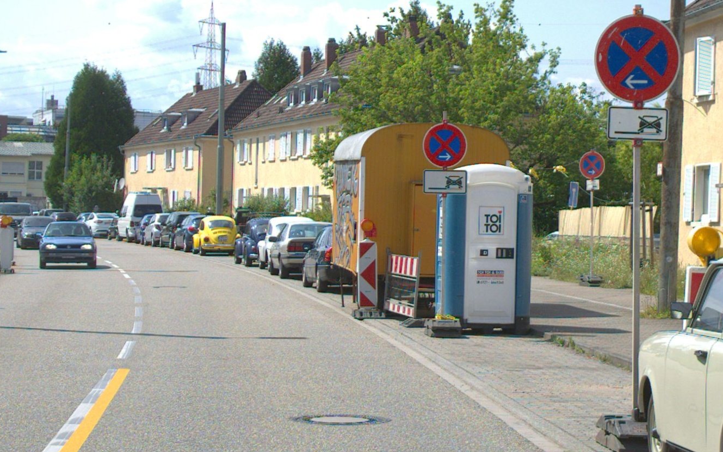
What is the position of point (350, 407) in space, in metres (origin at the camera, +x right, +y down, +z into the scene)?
(-0.09, 1.51, 15.63)

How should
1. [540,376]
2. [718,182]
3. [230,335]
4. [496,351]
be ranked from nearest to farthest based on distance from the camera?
[540,376]
[496,351]
[230,335]
[718,182]

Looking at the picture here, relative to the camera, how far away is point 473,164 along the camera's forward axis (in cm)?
2501

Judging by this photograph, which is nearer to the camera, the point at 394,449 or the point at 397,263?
the point at 394,449

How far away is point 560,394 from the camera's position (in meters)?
16.8

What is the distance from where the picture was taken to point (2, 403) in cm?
1556

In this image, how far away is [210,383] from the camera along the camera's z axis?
17.6 meters

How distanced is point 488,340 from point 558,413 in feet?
30.2

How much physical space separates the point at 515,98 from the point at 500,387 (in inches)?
2384

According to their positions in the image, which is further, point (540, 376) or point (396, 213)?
point (396, 213)

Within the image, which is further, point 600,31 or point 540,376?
point 540,376

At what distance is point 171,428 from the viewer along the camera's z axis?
1389 centimetres

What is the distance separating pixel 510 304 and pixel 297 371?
6.87 meters

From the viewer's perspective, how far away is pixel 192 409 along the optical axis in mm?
15276

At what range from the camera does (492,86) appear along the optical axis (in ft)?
234

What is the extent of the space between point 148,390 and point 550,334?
970cm

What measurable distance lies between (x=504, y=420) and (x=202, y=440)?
278 centimetres

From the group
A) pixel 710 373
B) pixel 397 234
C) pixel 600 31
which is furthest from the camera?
pixel 397 234

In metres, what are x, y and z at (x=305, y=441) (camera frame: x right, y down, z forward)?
(-0.40, 1.52, 13.18)

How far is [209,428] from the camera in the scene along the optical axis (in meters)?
13.9

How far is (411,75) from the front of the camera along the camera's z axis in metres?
71.6

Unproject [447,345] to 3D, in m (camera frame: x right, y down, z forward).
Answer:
(1.08, 1.47, 23.21)

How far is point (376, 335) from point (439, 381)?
6.76 m
